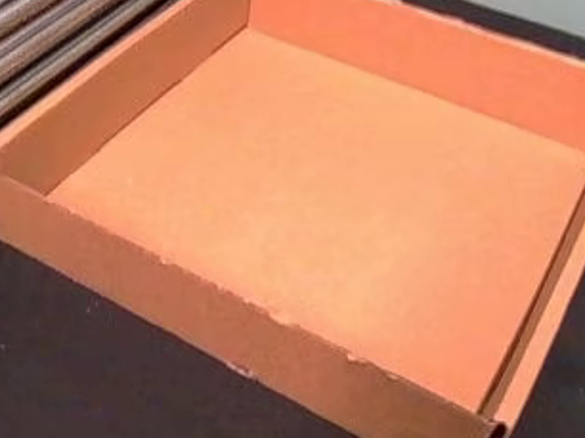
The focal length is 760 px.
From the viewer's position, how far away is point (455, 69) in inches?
14.72

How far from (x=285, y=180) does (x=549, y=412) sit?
13.9cm

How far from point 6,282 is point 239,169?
11.2cm

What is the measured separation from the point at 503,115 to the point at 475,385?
0.16 m

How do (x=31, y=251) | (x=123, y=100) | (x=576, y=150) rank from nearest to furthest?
(x=31, y=251) < (x=123, y=100) < (x=576, y=150)

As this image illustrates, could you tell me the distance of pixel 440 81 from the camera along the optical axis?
14.98 inches

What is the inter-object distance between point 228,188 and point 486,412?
0.14m

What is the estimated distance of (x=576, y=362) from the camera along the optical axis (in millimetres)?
274

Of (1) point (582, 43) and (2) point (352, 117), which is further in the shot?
(1) point (582, 43)

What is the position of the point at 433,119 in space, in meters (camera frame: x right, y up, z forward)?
(0.065, 0.046, 0.371)

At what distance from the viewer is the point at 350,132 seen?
356mm

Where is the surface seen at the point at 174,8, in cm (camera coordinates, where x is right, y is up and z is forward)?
(-5.4, 9.6, 34.7)

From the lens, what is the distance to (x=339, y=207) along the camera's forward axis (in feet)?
1.04

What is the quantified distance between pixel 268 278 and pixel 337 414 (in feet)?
0.21

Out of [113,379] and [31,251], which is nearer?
[113,379]

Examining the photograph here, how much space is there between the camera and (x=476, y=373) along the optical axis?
0.27 m

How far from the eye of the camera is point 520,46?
35.4 cm

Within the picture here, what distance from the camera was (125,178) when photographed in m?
0.32

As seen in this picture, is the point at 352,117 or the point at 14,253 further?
the point at 352,117

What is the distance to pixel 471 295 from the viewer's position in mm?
290

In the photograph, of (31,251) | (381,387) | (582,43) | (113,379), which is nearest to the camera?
(381,387)

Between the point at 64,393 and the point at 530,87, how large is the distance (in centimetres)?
24.8

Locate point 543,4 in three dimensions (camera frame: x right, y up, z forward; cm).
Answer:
(13.9, 11.9, 45.1)
